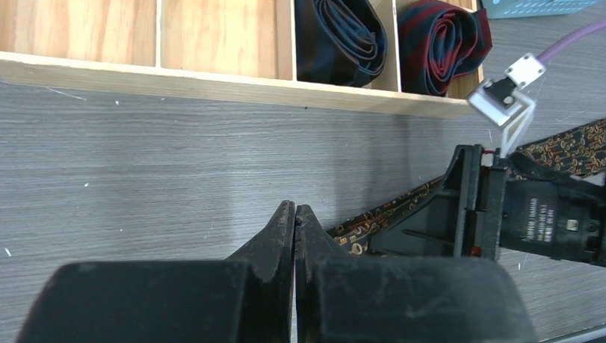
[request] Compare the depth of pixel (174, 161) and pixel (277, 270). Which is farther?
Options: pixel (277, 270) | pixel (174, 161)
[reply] pixel (174, 161)
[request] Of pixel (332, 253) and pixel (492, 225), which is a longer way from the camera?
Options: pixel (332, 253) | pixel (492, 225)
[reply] pixel (492, 225)
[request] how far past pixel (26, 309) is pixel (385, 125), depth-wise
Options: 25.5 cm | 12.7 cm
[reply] 12.7 cm
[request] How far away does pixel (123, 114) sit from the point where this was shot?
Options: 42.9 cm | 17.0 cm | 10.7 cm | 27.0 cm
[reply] 27.0 cm
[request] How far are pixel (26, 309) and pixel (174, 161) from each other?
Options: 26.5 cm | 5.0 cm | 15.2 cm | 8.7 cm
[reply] 15.2 cm
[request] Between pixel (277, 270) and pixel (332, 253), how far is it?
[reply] 2.0 cm
